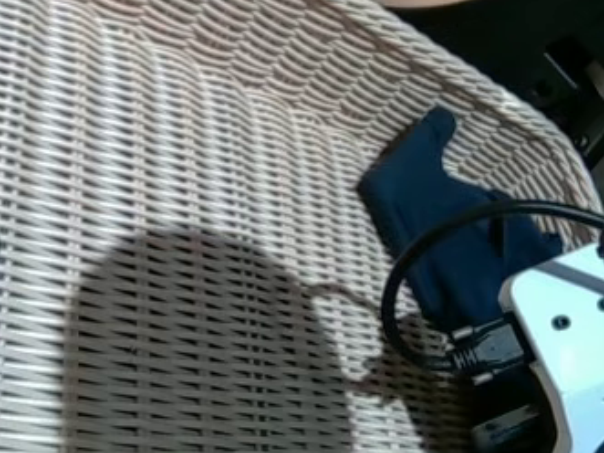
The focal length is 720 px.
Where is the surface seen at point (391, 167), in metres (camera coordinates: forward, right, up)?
(0.378, 0.046, 0.031)

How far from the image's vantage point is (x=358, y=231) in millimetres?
360

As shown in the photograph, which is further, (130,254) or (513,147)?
(513,147)

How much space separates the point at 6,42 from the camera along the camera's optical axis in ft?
0.836

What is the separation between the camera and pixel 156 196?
0.911 ft

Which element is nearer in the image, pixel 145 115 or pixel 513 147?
pixel 145 115

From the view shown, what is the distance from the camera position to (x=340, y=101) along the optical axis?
377mm

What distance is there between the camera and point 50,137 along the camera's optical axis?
0.829 feet

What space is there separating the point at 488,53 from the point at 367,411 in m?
0.239

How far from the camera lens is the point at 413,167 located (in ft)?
1.261

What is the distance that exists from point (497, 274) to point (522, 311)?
0.339 ft

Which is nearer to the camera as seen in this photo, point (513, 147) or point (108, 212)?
point (108, 212)

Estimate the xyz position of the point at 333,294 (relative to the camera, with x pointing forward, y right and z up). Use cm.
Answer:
(32.6, 1.3, -3.0)

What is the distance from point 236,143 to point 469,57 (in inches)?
7.62

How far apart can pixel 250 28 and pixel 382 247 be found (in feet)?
0.415

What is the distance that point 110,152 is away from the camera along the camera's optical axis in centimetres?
27.0

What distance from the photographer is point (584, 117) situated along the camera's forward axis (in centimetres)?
45.1

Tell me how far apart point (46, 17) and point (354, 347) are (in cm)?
19.0

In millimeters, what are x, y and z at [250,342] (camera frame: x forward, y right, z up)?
(280, -20, -44)

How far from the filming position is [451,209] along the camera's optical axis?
39.4 cm

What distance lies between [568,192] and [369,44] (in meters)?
0.174
